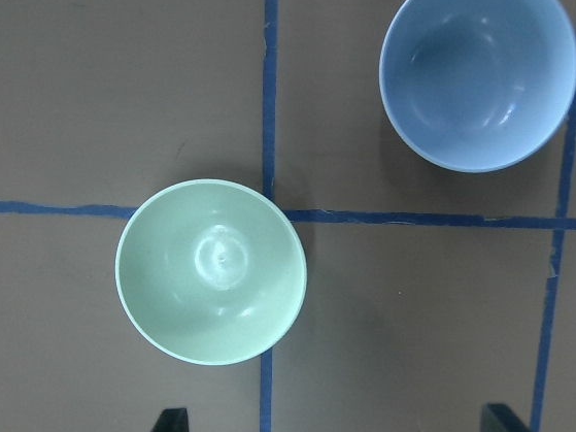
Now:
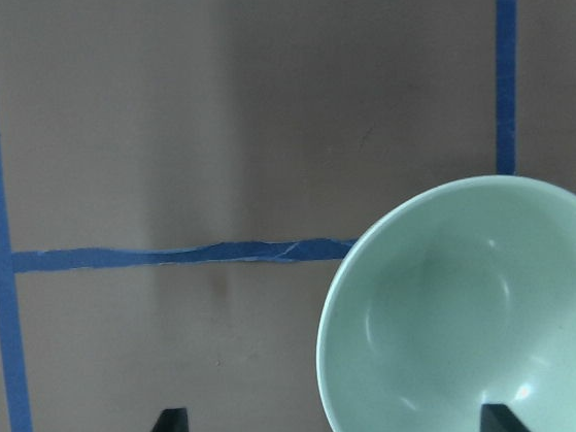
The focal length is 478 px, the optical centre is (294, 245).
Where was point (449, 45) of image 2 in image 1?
[232, 97]
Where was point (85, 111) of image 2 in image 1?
[16, 122]
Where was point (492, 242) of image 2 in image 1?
[247, 217]
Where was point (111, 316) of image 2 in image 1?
[28, 241]
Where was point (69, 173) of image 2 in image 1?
[6, 157]
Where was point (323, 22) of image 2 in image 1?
[155, 79]
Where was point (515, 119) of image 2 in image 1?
[274, 143]
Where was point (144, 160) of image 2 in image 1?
[49, 152]
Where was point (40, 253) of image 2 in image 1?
out of view
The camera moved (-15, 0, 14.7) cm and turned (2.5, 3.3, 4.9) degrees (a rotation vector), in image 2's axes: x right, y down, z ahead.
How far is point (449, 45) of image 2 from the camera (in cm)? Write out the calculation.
In image 1: (232, 97)
Lens distortion: small
With the camera's turn undone = (232, 97) rotated by (-2.5, -3.3, -4.9) degrees = (193, 125)
Parallax in x = 193 − 449 = -256 px
Pixels from centre = 193 − 294 = -101 px
Depth = (focal length × move right − pixels from centre × move ahead) / parallax = (478 × (-15) − (-101) × 14.7) / (-256) = (-7170 − (-1484.7)) / (-256) = -5685.3 / (-256) = 22.2 cm
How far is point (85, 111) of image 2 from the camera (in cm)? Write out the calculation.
In image 1: (16, 122)
Lens distortion: small
With the camera's turn undone = (16, 122) rotated by (-2.5, -3.3, -4.9) degrees = (-28, 166)
Parallax in x = -28 − 85 = -113 px
Pixels from centre = -28 − 294 = -322 px
Depth = (focal length × move right − pixels from centre × move ahead) / parallax = (478 × (-15) − (-322) × 14.7) / (-113) = (-7170 − (-4733.4)) / (-113) = -2436.6 / (-113) = 21.6 cm
